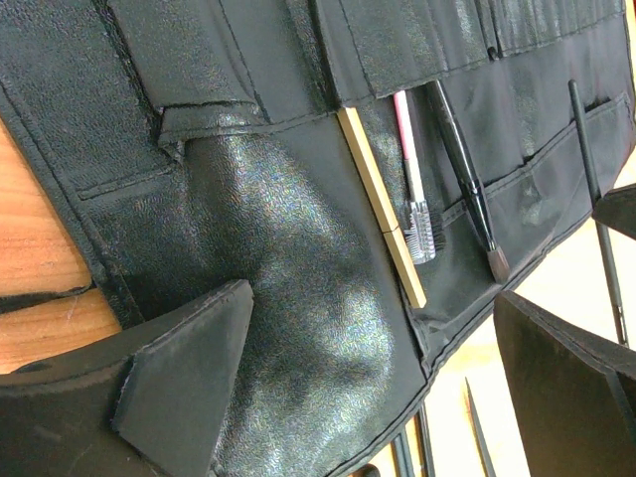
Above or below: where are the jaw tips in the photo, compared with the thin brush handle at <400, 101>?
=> below
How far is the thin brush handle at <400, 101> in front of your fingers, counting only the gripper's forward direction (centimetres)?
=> 9.3 centimetres
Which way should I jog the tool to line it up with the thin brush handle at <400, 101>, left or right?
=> right
